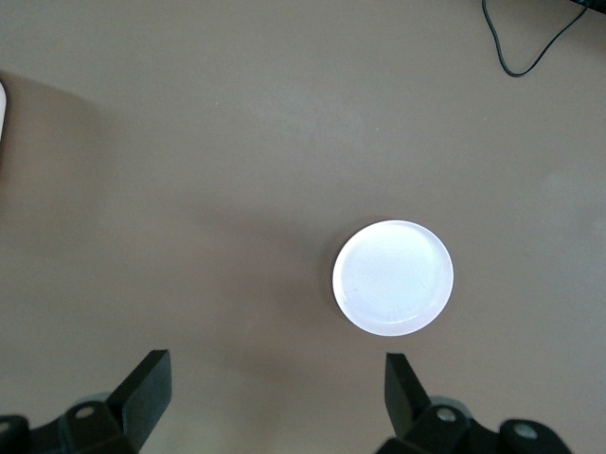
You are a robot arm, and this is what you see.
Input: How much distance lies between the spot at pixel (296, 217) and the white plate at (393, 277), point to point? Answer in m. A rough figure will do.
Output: 0.18 meters or so.
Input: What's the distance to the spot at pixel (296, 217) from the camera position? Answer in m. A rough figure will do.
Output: The camera is 0.57 meters from the spot at pixel (296, 217).
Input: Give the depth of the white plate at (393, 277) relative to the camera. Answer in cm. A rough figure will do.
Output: Around 57 centimeters.
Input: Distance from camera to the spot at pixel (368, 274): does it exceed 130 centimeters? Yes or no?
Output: no
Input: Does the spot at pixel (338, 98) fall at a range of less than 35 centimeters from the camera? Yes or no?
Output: no
